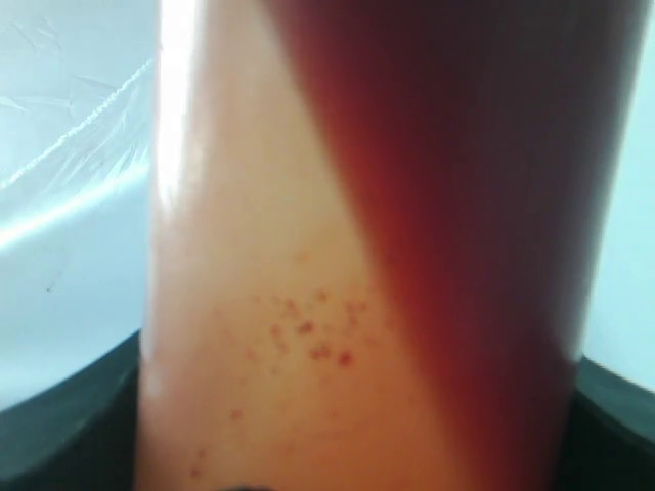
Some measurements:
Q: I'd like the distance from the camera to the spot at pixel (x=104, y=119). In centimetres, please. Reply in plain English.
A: Approximately 56.3 centimeters.
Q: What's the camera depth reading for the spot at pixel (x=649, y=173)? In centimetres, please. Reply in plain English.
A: Roughly 26.8 centimeters from the viewpoint.
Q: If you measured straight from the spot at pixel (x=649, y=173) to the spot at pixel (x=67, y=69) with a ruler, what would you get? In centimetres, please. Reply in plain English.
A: Around 59.4 centimeters.
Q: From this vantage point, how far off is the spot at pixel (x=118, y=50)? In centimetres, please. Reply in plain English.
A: Looks like 59.5 centimeters.
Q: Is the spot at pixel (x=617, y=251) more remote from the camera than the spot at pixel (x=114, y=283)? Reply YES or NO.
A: NO
